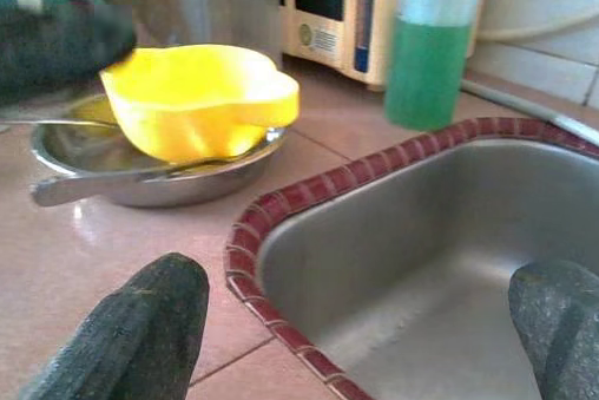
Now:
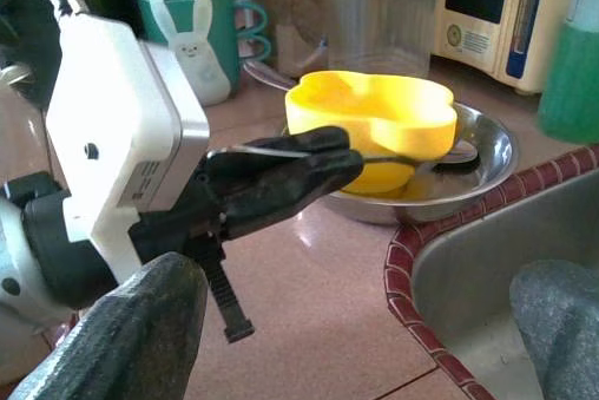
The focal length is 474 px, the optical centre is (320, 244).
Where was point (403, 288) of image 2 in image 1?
[246, 267]
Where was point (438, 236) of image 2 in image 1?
[288, 218]
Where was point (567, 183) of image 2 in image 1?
[415, 166]
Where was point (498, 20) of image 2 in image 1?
[341, 18]
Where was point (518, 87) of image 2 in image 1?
[365, 82]
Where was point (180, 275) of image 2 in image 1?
on the gripper
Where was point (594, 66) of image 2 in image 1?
[425, 56]
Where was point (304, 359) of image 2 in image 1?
hidden
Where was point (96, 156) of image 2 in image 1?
out of view
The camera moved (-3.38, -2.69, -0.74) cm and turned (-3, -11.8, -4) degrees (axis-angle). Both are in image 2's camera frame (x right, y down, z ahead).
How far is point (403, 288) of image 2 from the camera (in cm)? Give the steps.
Match in image 1: (246, 267)
Lens distortion: small
Without the rotation = (246, 267) rotated by (3, 11.8, 4) degrees = (344, 240)
Parallax in x = 344 − 403 = -59 px
Pixels from centre = 344 − 320 = 24 px
Depth = (focal length × move right − pixels from centre × move ahead) / parallax = (474 × (-3.38) − 24 × (-0.74)) / (-59) = (-1602.12 − (-17.76)) / (-59) = -1584.36 / (-59) = 26.9 cm
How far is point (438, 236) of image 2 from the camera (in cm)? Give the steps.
Match in image 1: (288, 218)
Lens distortion: small
Without the rotation = (288, 218) rotated by (3, 11.8, 4) degrees = (389, 194)
Parallax in x = 389 − 438 = -49 px
Pixels from centre = 389 − 320 = 69 px
Depth = (focal length × move right − pixels from centre × move ahead) / parallax = (474 × (-3.38) − 69 × (-0.74)) / (-49) = (-1602.12 − (-51.06)) / (-49) = -1551.06 / (-49) = 31.7 cm
